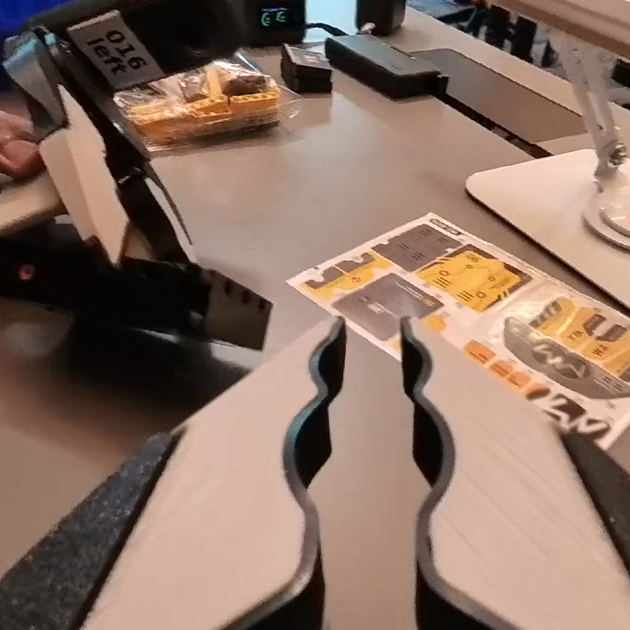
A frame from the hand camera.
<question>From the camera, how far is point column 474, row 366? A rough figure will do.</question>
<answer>11 centimeters.</answer>
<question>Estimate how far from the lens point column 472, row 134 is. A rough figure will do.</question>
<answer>52 centimeters.</answer>
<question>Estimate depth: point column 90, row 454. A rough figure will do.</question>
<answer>24 centimeters.</answer>
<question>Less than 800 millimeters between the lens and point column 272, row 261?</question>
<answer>Yes.</answer>
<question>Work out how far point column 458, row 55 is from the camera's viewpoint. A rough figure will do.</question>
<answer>70 centimeters.</answer>
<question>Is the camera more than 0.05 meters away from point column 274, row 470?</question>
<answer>Yes.</answer>
